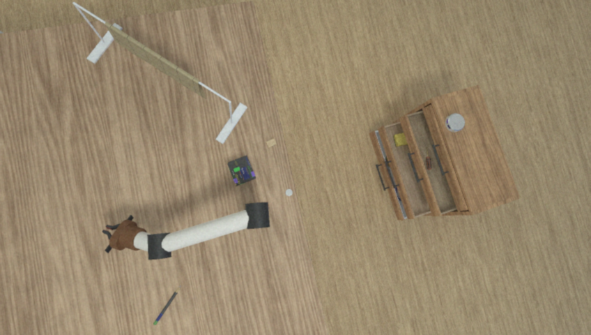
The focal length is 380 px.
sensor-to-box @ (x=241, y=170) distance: 1.31 meters
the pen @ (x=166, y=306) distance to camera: 1.23 meters
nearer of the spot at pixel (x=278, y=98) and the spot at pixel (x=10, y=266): the spot at pixel (x=10, y=266)
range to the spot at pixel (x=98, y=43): 1.31 meters
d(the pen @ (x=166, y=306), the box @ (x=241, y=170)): 0.51 meters
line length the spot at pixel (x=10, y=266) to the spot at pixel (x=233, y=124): 0.84 meters
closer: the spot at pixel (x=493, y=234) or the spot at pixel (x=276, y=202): the spot at pixel (x=276, y=202)
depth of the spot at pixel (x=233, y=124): 1.34 meters
